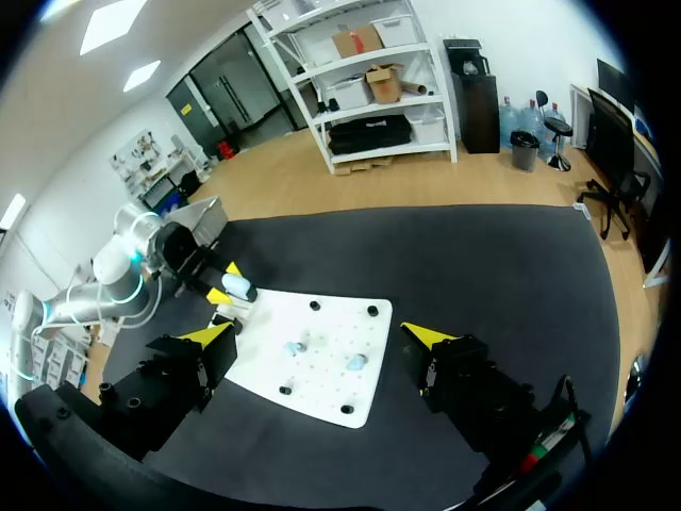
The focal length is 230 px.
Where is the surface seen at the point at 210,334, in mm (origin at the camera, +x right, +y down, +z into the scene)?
(-54, 40, 89)

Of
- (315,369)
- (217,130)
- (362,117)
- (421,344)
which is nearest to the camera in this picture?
(421,344)

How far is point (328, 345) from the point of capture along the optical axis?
26.1cm

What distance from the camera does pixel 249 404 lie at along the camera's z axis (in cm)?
24.0

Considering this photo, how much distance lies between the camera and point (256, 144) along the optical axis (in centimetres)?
390.1

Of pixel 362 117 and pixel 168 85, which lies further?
pixel 168 85

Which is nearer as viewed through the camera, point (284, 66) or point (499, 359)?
point (499, 359)

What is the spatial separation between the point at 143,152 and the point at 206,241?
4.31 meters

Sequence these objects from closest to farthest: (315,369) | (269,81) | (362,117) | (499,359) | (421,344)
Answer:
(421,344) < (499,359) < (315,369) < (362,117) < (269,81)

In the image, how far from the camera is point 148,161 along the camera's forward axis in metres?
3.02

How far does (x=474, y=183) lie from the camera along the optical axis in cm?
133.1

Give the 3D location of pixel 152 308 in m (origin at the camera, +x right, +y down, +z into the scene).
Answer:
(-0.487, 0.167, 0.479)

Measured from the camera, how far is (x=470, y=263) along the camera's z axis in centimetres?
25.7

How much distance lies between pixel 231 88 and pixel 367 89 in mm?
3062

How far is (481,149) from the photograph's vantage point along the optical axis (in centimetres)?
146.7

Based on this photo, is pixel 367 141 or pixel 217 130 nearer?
pixel 367 141

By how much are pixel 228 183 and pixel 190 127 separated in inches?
89.88

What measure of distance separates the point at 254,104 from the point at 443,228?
163.10 inches

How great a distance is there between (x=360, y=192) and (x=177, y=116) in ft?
15.30

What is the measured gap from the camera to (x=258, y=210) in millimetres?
2165

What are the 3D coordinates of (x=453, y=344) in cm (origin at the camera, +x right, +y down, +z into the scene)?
(5.0, 3.8, 7.2)

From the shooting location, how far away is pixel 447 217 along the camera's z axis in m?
0.32

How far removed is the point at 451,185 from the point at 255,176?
241.3 centimetres
